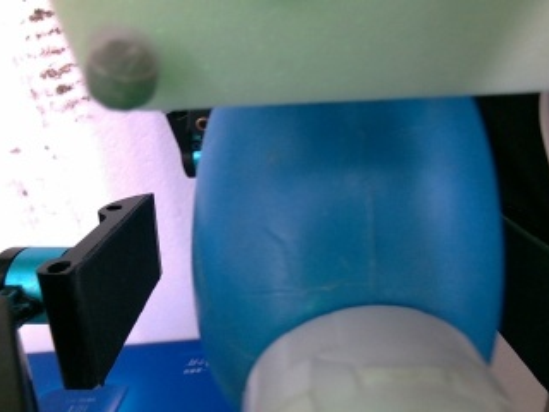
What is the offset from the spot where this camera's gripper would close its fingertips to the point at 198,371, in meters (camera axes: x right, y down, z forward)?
(-0.067, 0.119, 0.169)

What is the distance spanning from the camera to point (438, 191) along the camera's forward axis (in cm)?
6.5

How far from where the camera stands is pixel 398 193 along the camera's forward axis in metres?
0.064

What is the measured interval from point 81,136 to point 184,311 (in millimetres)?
157

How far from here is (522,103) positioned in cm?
33.2

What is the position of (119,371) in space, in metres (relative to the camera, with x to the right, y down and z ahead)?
(-0.123, 0.131, 0.293)

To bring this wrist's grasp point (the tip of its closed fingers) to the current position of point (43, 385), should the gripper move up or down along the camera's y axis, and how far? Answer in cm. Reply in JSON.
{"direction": "down", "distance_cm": 13.4}

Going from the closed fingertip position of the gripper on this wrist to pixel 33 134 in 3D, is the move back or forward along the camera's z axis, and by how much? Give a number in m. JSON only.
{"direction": "forward", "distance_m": 0.145}

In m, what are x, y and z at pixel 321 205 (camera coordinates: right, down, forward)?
(0.008, 0.000, 0.063)

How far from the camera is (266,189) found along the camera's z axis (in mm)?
65

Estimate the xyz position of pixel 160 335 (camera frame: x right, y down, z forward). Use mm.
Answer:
(-98, 111, 318)

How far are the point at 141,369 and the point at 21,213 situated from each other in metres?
0.152

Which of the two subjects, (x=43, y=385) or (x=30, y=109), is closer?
(x=30, y=109)

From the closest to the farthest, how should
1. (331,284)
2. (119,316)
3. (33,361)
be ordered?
(331,284), (119,316), (33,361)

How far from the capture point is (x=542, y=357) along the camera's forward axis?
0.250 ft

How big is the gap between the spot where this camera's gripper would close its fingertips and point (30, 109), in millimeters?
236

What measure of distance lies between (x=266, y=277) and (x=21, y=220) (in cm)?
29.2

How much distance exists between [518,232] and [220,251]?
66mm

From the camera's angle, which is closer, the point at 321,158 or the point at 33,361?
the point at 321,158

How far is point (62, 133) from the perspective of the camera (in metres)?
0.258

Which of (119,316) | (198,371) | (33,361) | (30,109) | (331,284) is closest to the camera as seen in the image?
(331,284)

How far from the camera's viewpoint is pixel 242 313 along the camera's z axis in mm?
63

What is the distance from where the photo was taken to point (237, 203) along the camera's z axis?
6.6 centimetres

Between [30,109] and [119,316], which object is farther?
[30,109]

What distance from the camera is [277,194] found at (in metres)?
0.064

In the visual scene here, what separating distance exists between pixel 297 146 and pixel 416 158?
0.021m

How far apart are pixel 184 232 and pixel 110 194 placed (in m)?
0.060
